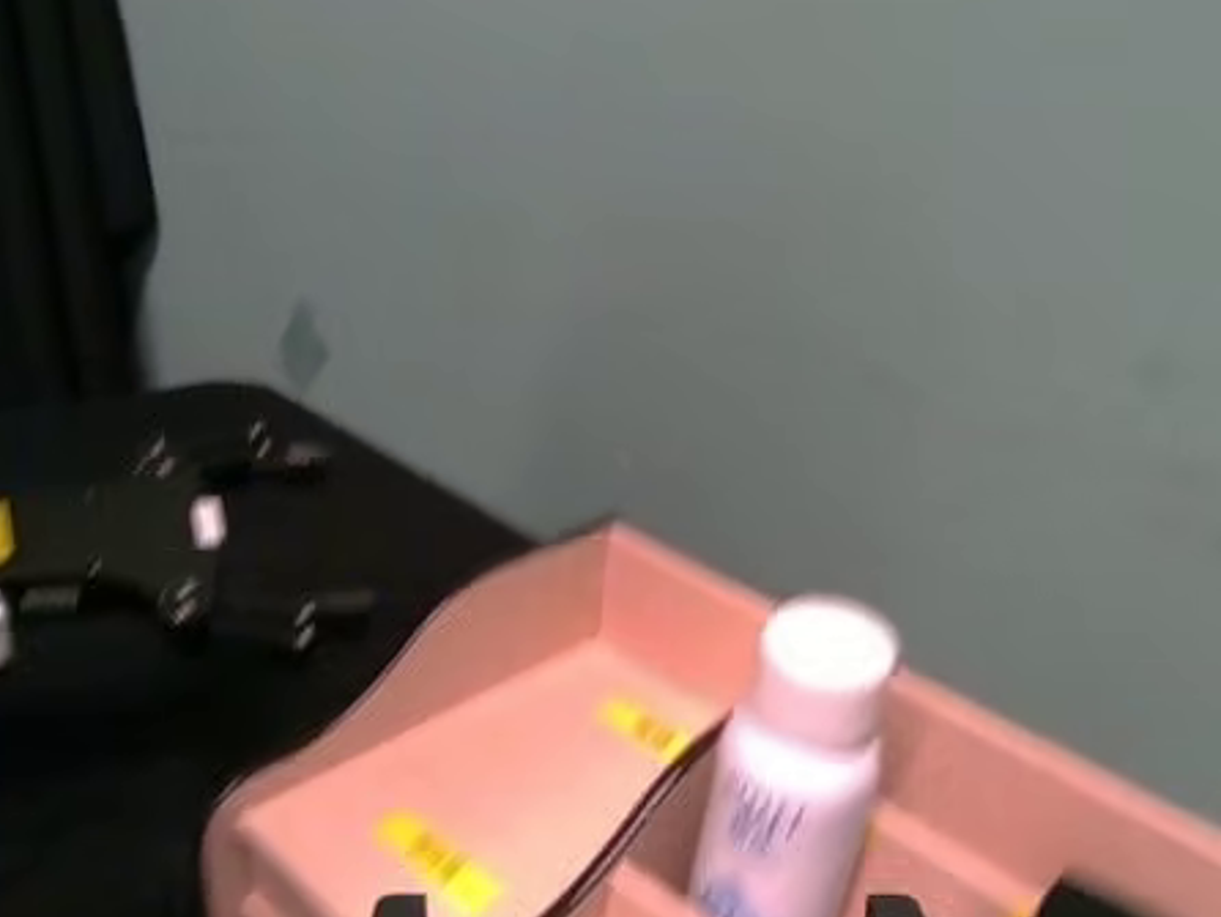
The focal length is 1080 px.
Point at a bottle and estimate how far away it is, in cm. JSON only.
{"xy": [800, 751], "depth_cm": 27.5}
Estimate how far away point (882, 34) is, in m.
0.46
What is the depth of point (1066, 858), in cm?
33.5
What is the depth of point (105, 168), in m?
0.91
